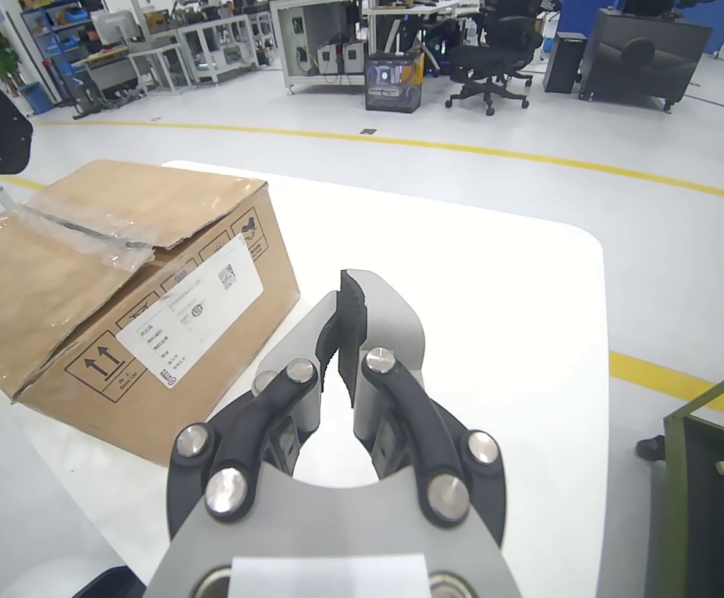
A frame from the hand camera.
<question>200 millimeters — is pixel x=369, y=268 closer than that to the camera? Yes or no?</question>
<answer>no</answer>
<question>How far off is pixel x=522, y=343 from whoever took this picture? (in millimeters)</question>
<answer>328</answer>
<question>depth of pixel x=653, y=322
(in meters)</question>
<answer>1.073</answer>
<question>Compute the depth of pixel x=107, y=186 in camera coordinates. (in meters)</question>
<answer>0.297</answer>
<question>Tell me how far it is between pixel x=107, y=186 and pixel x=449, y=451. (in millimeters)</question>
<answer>412</answer>
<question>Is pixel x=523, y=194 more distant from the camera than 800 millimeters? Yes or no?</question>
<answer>yes</answer>
